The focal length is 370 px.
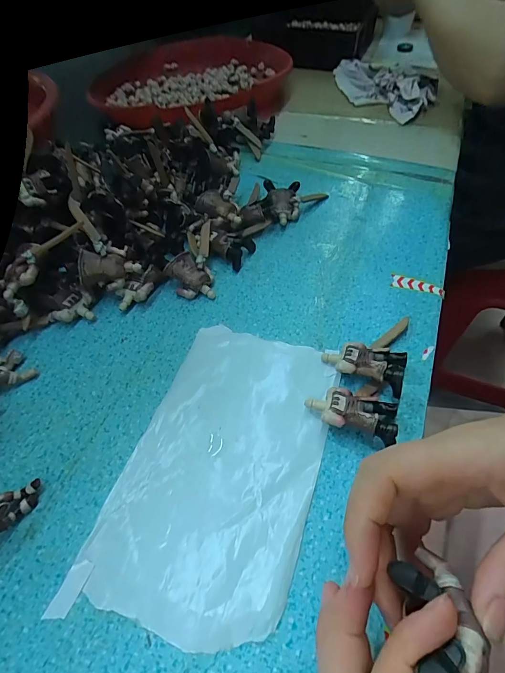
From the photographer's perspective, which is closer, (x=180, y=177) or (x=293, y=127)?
(x=180, y=177)

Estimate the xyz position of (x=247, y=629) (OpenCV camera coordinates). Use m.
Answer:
(-0.003, 0.151, 0.189)

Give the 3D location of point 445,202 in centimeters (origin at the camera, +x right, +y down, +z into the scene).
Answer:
(21.7, -15.1, 41.2)

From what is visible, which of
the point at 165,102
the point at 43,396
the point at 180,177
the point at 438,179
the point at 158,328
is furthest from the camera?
the point at 165,102

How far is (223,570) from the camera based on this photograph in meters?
0.20

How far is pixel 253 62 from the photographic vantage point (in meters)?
0.57

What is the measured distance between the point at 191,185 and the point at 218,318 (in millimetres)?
162

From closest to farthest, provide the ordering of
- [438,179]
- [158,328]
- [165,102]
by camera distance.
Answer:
[158,328] → [438,179] → [165,102]

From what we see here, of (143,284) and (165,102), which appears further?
(165,102)

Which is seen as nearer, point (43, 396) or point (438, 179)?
point (43, 396)

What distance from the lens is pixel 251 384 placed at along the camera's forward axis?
0.27m

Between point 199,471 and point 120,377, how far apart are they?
9.8cm

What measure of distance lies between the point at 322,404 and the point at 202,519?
0.348 ft

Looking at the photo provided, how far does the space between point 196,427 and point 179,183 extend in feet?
0.82

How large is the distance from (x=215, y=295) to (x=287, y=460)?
15.9 cm

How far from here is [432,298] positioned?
1.068 ft

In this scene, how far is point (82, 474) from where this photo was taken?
0.24m

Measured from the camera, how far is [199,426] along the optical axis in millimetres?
257

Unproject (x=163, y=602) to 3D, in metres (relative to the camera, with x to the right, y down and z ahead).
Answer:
(-0.048, 0.143, 0.197)

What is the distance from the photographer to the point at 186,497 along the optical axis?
0.752 feet

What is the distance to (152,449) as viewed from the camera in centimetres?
24.8

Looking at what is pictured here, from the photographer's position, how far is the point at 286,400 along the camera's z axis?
0.27m

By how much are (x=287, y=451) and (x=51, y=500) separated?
5.98 inches
